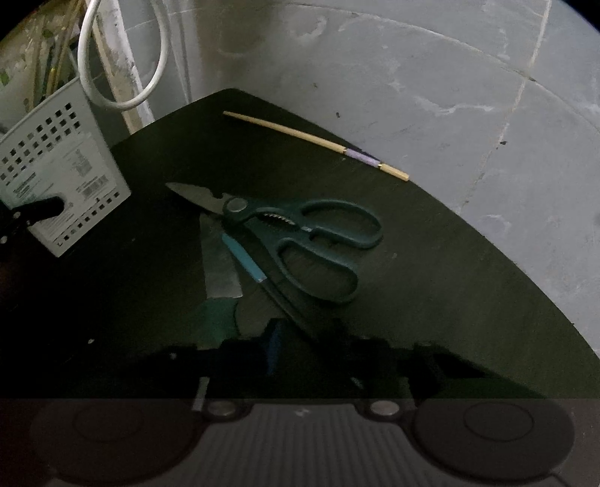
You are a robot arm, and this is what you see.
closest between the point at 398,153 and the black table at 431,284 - the black table at 431,284
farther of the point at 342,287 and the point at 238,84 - the point at 238,84
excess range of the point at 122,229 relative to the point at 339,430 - 17 cm
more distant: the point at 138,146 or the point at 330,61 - the point at 138,146
